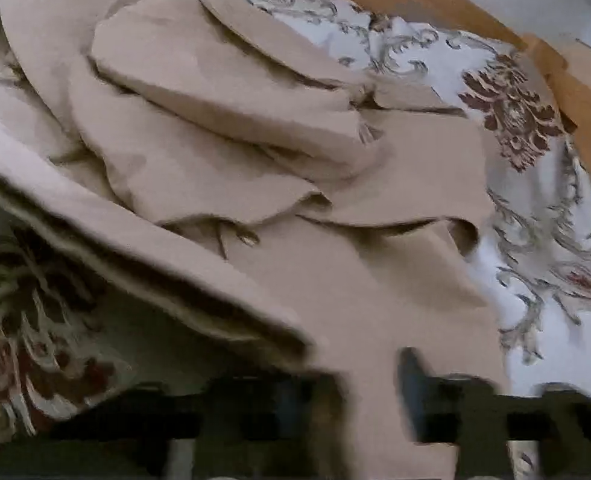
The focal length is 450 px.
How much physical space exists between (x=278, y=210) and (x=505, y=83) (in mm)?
409

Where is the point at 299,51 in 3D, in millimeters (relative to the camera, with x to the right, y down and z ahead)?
(0, -196, 444)

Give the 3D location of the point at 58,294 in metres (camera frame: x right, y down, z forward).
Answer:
(-0.104, 0.023, 0.177)

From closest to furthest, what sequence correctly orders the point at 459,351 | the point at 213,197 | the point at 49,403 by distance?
1. the point at 49,403
2. the point at 459,351
3. the point at 213,197

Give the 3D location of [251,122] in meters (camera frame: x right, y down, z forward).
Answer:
(-0.032, -0.083, 0.311)

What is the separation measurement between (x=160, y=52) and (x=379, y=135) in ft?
0.698

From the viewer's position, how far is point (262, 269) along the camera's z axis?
253 millimetres

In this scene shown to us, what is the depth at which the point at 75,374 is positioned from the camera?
0.526 ft

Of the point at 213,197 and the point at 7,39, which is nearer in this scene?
the point at 213,197

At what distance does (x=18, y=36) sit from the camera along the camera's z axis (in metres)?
0.313

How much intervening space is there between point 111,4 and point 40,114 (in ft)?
0.728

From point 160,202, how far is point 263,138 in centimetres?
11.1

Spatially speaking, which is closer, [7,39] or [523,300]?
[523,300]

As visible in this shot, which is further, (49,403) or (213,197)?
(213,197)

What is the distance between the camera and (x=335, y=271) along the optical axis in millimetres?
272

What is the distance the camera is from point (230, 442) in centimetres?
6.9

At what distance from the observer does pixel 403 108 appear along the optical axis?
18.11 inches

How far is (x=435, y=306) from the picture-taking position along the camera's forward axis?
0.814 ft

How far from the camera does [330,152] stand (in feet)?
1.079

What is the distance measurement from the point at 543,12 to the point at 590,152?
372mm

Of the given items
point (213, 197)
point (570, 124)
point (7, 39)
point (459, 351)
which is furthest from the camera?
point (570, 124)

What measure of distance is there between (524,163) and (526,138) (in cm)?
4.3

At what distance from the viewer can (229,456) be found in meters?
0.064
